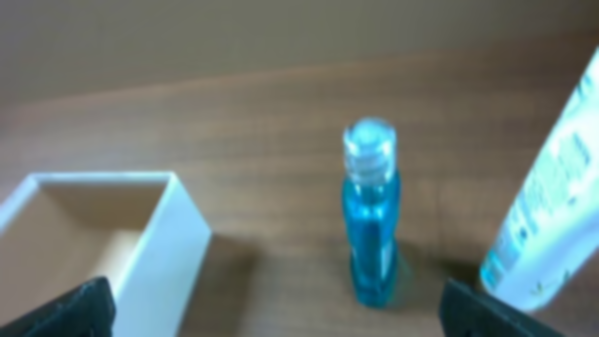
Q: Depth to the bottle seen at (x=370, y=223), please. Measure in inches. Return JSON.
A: {"estimate_in": 8.6}
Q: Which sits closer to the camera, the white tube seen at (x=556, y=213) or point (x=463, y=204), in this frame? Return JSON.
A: {"estimate": "white tube seen at (x=556, y=213)"}
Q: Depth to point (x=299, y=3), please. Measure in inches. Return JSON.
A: {"estimate_in": 20.9}
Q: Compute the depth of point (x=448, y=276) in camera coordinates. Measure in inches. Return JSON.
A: {"estimate_in": 12.4}
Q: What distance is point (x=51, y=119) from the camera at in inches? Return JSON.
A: {"estimate_in": 25.6}
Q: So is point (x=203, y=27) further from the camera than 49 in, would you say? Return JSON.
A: {"estimate": false}
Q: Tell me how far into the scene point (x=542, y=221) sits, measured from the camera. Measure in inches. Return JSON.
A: {"estimate_in": 7.8}
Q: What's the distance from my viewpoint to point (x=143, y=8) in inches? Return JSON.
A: {"estimate_in": 21.8}
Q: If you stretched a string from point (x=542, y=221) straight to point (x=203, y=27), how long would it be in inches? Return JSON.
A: {"estimate_in": 21.6}
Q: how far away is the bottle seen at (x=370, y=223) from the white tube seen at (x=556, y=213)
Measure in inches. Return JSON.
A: {"estimate_in": 3.9}
